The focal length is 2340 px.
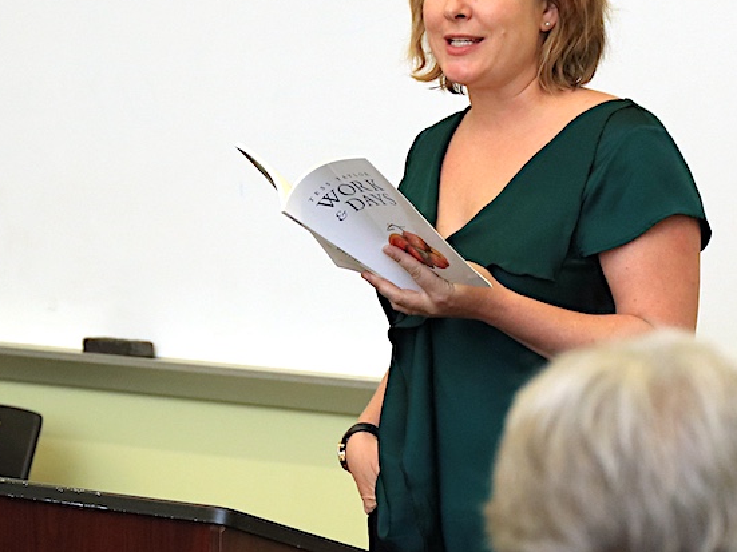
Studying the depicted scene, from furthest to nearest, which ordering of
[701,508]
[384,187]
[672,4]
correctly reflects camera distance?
1. [672,4]
2. [384,187]
3. [701,508]

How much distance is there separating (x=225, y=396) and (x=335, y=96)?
546 mm

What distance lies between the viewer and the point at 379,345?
379 cm

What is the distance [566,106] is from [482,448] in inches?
15.5

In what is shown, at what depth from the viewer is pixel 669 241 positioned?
2506 millimetres

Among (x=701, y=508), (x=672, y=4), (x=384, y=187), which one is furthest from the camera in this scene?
(x=672, y=4)

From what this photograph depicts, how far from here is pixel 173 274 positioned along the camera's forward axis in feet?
13.2

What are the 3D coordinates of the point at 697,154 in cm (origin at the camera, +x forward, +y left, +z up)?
(349, -49, 18)

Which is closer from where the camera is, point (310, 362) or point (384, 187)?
point (384, 187)

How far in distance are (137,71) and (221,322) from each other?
0.47 metres

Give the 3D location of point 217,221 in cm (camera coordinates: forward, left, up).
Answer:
(397, 26, 9)

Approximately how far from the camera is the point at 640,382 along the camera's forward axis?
1.29 m

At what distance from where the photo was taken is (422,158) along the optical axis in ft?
8.88

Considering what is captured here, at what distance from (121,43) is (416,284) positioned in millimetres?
1815

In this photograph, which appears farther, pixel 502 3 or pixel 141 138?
pixel 141 138

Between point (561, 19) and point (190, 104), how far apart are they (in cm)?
146

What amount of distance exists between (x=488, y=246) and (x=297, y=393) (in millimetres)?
1353

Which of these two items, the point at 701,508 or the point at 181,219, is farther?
the point at 181,219

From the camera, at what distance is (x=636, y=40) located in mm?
3535

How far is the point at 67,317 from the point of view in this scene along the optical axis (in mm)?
4161

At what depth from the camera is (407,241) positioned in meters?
2.31

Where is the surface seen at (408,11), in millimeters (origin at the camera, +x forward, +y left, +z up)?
(3726, -63, 420)

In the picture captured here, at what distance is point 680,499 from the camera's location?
1260 mm
